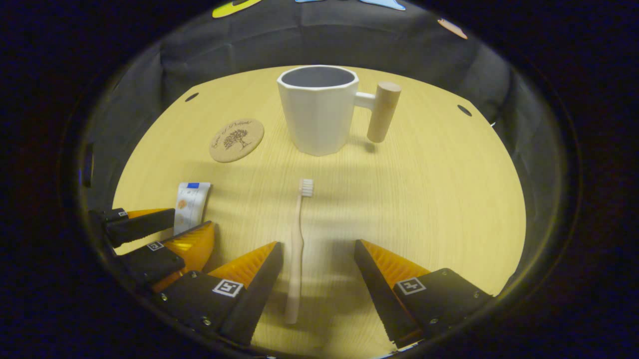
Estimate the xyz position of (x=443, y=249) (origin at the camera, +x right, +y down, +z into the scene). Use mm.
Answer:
(150, 91, 136)

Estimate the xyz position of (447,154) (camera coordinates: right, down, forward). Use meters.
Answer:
(0.207, -0.054, 0.198)

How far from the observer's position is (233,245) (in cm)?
14.3

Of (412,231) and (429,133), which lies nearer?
(412,231)

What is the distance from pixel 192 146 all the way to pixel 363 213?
0.29 m

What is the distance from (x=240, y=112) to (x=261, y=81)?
0.514ft

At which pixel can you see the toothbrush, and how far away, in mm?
[296,249], 143 mm

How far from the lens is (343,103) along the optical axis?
128 mm

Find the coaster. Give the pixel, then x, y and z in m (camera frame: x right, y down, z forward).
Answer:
(236,140), at (-0.122, -0.071, 0.202)

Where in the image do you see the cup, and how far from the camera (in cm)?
(319, 109), 12.9 cm

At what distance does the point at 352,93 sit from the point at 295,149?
10.7cm

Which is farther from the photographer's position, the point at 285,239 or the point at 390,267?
the point at 285,239

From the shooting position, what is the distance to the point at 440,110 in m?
0.26

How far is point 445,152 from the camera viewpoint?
0.655 ft

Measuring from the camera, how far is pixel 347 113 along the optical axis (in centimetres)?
14.5

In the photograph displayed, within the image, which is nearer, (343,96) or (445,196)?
(343,96)

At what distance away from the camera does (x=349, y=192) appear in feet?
0.56

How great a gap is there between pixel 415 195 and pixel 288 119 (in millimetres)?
176

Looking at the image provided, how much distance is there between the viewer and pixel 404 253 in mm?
140

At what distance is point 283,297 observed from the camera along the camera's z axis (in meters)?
0.12
